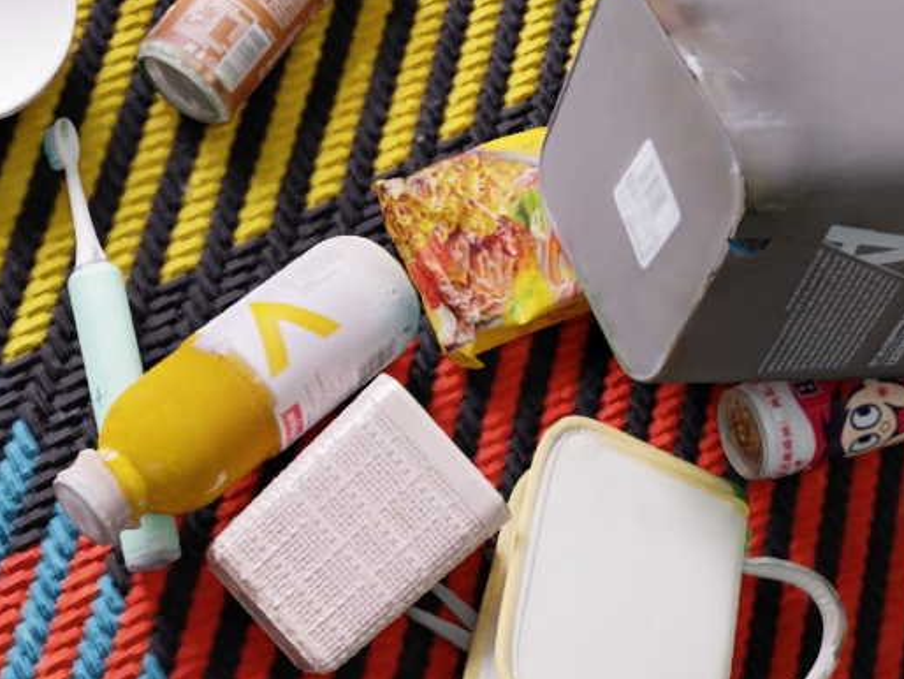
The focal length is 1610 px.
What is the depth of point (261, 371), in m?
0.713
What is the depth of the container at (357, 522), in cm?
74.9
